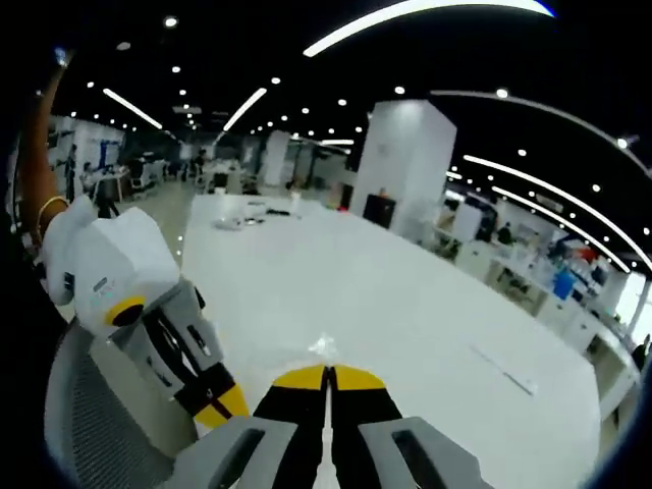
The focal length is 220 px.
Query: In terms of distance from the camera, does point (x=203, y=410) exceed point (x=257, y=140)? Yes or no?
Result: no
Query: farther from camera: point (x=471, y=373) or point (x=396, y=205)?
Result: point (x=396, y=205)
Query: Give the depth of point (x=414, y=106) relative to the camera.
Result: 2.23 m
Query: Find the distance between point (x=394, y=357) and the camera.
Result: 0.37 m
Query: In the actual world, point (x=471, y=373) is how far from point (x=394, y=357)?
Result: 0.19 m
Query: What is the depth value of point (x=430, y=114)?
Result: 2.22 m
